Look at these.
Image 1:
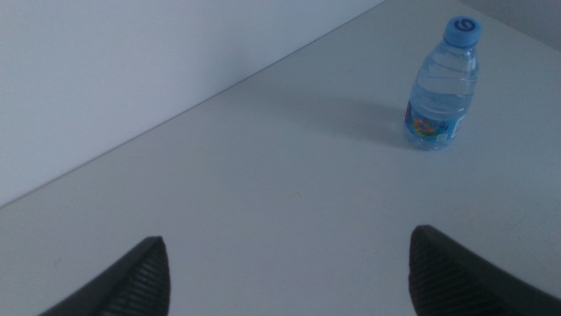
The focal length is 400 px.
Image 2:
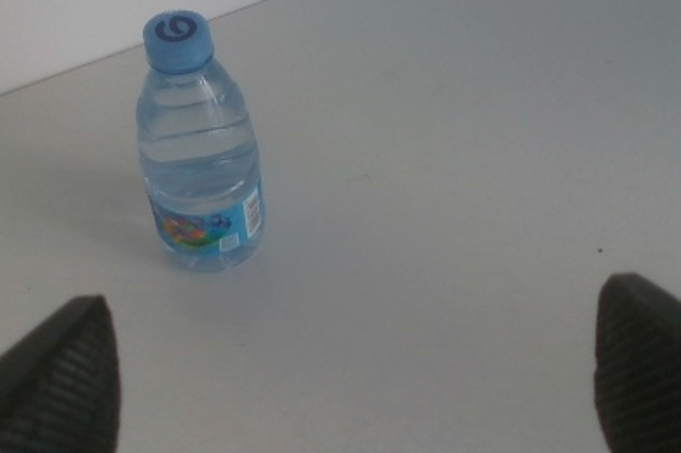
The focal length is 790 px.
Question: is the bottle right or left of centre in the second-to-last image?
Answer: right

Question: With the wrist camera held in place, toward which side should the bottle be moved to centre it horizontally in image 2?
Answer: right

